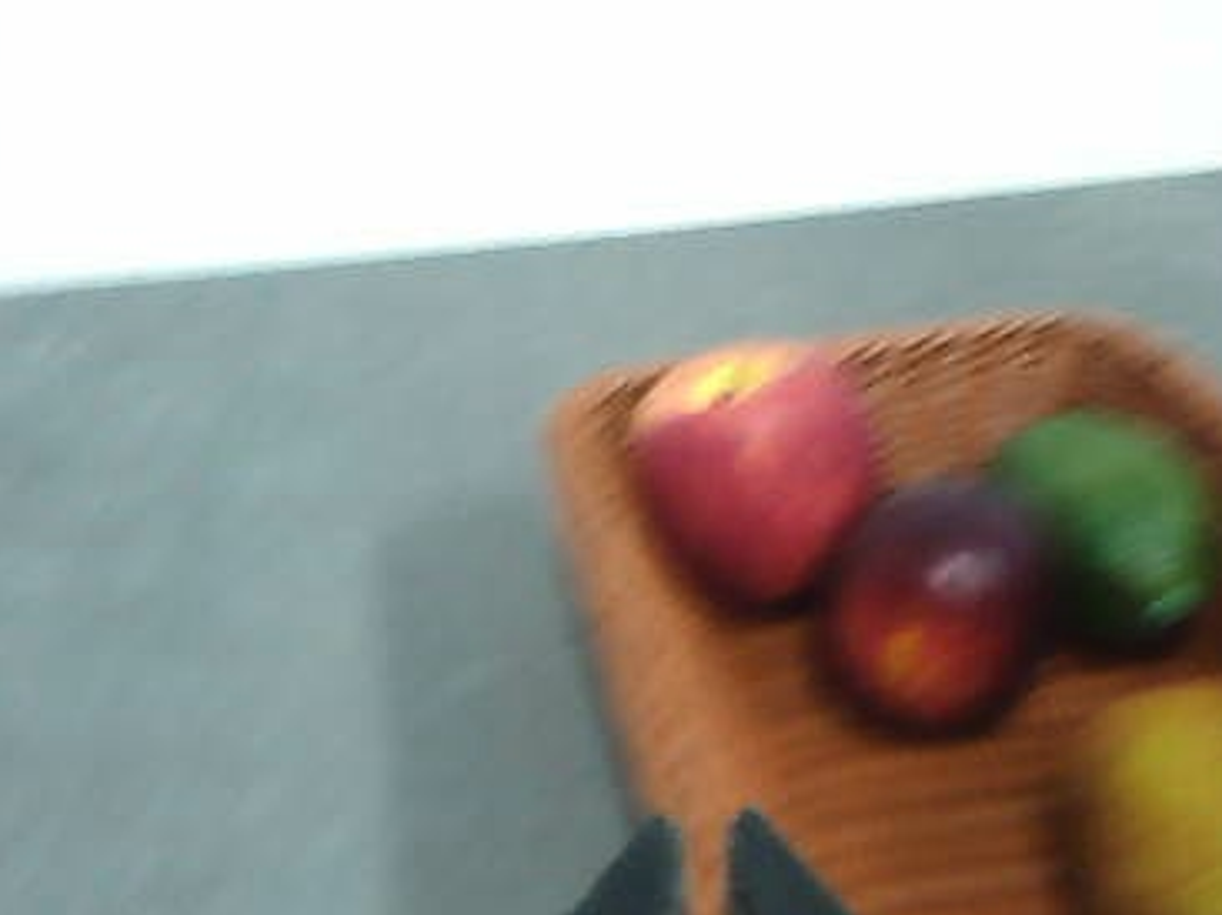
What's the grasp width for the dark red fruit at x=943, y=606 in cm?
5.2

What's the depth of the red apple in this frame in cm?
40.1

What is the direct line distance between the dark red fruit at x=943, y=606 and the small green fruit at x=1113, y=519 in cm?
6.1

